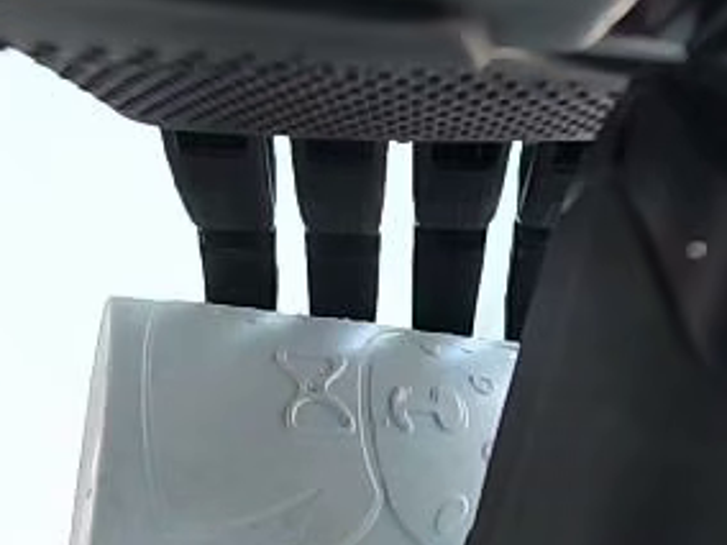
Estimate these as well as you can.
The distance from the camera to pixel (454,78) comes out to 6.6 centimeters.
distance from pixel (249,162) to pixel (469,116) is roughly 5.2 centimeters
Looking through the camera, pixel (469,116) is about 7.3 centimeters away.
Checking pixel (249,162) against pixel (503,101), the farther from the camera turns out to be pixel (249,162).
